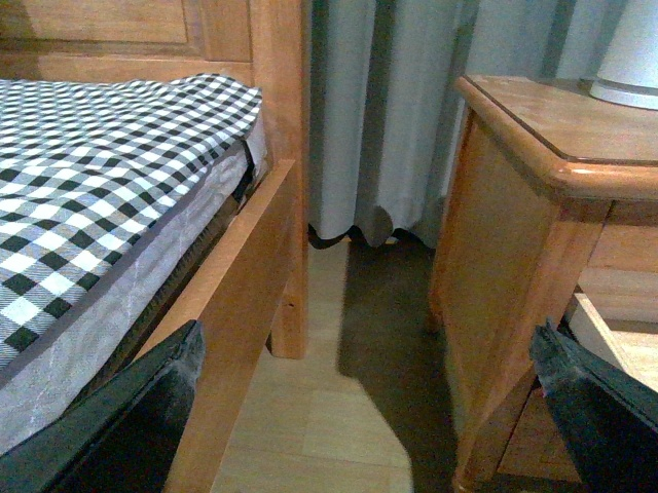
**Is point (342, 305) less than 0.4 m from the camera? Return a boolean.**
False

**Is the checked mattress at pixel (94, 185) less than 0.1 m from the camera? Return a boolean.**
False

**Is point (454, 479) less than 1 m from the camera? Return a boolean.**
True

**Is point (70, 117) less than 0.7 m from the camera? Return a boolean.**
True

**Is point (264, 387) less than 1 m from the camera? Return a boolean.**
True

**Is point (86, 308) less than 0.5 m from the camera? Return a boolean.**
True

